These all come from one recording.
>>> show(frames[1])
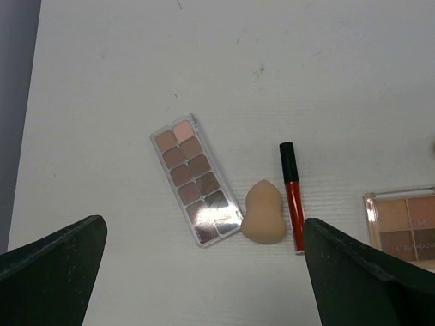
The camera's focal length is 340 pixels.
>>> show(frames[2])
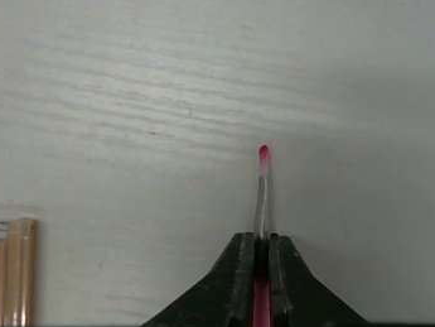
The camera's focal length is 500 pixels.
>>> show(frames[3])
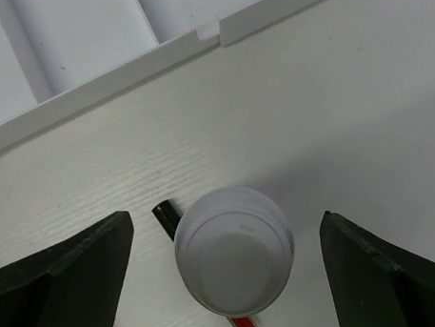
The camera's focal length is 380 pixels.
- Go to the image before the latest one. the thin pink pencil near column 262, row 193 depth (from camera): 5.8 in
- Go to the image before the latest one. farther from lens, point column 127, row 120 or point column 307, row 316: point column 127, row 120
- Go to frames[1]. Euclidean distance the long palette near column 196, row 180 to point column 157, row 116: 3.4 in
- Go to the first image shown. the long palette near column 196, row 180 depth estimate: 13.1 in
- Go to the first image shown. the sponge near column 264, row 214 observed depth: 11.1 in
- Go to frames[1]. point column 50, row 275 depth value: 3.9 in
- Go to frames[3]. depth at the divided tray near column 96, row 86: 9.1 in
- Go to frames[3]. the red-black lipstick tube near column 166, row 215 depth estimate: 9.5 in
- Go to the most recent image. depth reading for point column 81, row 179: 10.0 in
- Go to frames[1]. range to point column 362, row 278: 3.5 in
